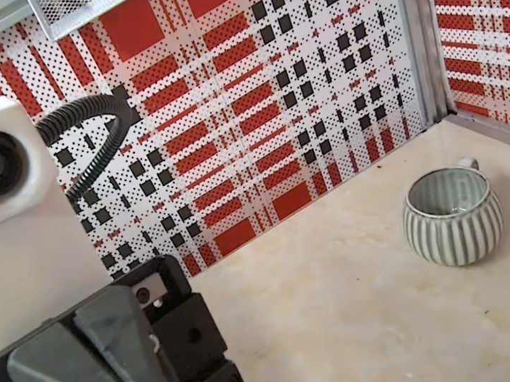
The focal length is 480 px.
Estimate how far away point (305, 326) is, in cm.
57.7
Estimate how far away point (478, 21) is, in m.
0.676
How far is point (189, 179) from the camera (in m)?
0.752
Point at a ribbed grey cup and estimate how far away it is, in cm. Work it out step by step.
Position in the image: (447, 197)
Opposite edges: (433, 171), (470, 263)
Apparent size = sqrt((470 - 433)^2 + (263 - 171)^2) = 99 px
Actual size ≈ 10.8 cm
Depth = focal length * actual size / apparent size = 480 * 10.8 / 99 = 52.4 cm
